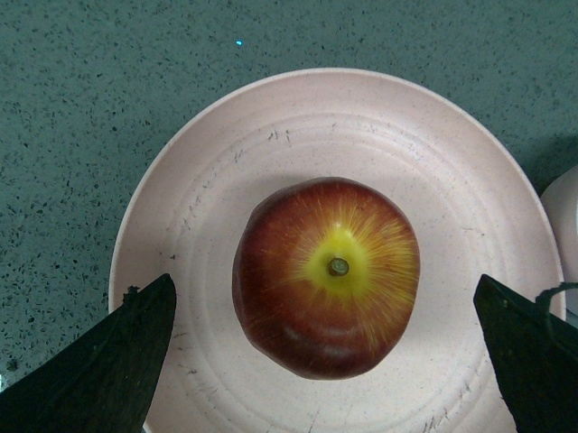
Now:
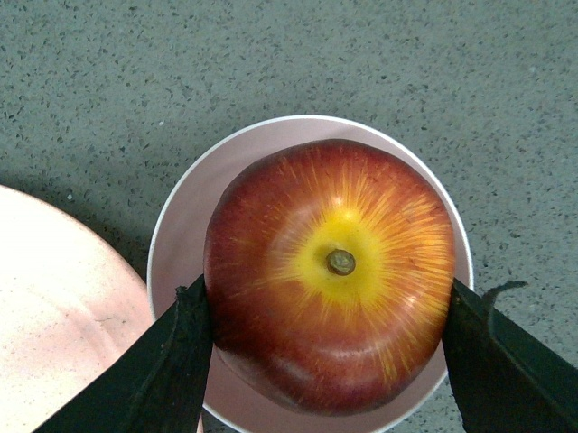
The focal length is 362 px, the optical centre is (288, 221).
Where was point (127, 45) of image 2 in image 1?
[503, 46]
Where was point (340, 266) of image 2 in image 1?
moved
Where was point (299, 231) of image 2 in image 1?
moved
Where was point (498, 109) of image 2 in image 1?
out of view
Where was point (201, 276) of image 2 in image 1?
on the gripper
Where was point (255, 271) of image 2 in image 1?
moved
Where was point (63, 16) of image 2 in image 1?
[464, 13]
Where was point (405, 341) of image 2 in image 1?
moved
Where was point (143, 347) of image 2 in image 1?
on the gripper
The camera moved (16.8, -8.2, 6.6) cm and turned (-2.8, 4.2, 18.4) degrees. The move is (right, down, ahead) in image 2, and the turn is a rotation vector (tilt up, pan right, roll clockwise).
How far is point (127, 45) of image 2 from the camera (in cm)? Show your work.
Match in image 1: (503, 46)
Lens distortion: small
With the camera's turn undone = (503, 46) rotated by (2.8, -4.2, -18.4) degrees = (407, -25)
Parallax in x = 407 - 127 = 280 px
Pixels from centre = 407 - 288 = 119 px
Depth = (focal length * move right - pixels from centre * move ahead) / parallax = (362 * 16.8 - 119 * 6.6) / 280 = (6081.6 - 785.4) / 280 = 5296.2 / 280 = 18.9 cm
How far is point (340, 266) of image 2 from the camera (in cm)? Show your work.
Match in image 1: it moved, so can't triangulate
Depth by eye ≈ 8.4 cm
